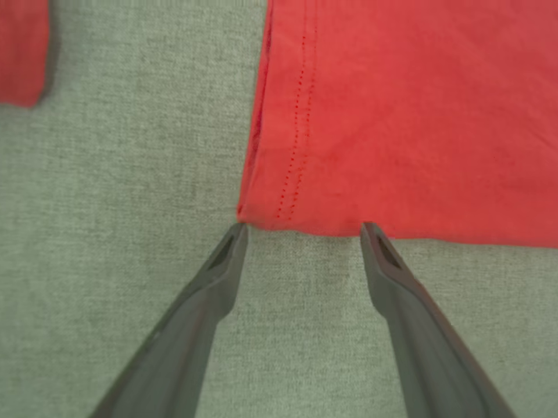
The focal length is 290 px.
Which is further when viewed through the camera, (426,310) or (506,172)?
(506,172)

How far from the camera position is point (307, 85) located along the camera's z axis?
10.7 cm

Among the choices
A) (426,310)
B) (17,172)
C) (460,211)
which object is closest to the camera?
(426,310)

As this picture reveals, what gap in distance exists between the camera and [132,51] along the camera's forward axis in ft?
0.334

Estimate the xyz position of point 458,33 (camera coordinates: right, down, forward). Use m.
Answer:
(0.083, -0.081, 0.119)

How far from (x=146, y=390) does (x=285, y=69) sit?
10.5 cm

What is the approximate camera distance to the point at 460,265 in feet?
0.394

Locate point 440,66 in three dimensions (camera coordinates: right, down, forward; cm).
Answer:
(7.3, -6.4, 11.8)

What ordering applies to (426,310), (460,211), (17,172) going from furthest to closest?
1. (460,211)
2. (17,172)
3. (426,310)

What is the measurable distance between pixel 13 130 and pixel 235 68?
79 millimetres

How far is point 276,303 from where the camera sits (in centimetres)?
11.0

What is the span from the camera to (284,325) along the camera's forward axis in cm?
11.1

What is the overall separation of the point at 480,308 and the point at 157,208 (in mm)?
145

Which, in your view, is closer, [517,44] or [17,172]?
[17,172]

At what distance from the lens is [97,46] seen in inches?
3.96

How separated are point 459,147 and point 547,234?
0.064m

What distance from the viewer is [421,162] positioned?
0.117m

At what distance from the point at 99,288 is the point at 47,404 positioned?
0.047 m

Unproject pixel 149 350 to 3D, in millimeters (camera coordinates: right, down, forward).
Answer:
(-27, 30, 61)

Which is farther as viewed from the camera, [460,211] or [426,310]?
[460,211]

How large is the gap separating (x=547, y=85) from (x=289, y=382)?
0.608 ft

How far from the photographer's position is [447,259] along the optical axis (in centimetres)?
11.9

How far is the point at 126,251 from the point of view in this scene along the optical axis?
0.103 m
